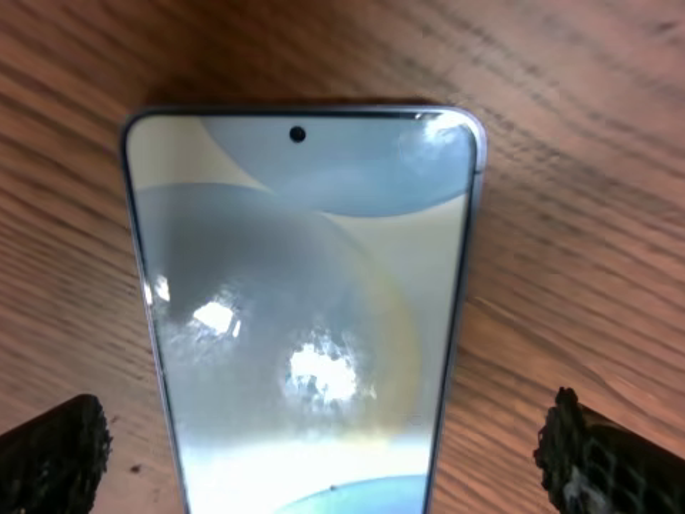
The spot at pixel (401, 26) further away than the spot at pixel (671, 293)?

no

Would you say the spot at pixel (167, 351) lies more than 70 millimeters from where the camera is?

yes

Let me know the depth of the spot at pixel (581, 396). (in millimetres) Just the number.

134

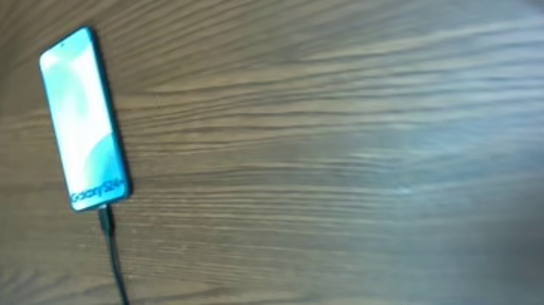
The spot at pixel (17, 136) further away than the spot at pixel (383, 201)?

yes

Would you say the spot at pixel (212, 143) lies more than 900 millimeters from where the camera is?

no

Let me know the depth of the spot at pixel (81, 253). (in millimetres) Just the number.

439

